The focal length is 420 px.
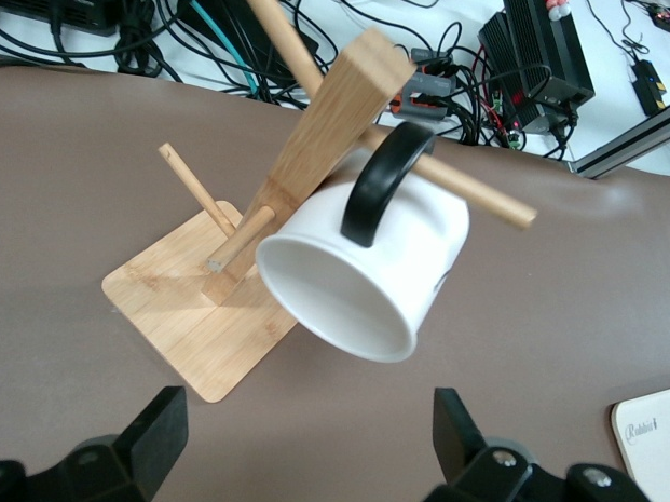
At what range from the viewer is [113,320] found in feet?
1.30

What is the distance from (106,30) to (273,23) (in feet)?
1.44

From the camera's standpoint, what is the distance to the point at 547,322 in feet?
2.11

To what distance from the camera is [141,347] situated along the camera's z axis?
1.305 ft

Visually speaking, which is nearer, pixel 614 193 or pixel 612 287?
pixel 612 287

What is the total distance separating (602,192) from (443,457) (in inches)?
34.66

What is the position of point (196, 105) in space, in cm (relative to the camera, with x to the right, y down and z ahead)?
(-17.0, -17.9, 51.4)

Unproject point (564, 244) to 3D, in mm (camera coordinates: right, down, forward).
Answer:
(404, -11, 729)

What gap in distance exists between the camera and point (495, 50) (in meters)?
0.83

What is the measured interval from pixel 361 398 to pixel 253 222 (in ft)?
1.02

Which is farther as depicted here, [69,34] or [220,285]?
[69,34]

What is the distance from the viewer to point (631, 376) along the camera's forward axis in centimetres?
68.0

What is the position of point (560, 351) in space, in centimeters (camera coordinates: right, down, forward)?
(34.4, 15.3, 63.1)

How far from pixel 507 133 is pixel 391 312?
69.2 cm

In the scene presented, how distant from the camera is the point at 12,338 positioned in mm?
358

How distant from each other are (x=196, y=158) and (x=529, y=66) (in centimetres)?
60.2

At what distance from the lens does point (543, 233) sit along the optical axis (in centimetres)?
71.5

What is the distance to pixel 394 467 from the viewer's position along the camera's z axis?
1.503 ft

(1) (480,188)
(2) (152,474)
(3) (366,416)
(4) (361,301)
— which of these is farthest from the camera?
(3) (366,416)

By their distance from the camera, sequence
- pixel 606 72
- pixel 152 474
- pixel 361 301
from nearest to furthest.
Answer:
pixel 152 474
pixel 361 301
pixel 606 72

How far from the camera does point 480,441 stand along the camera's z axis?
11.6 centimetres

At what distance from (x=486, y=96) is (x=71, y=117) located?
68.8cm

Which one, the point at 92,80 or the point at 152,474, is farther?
the point at 92,80
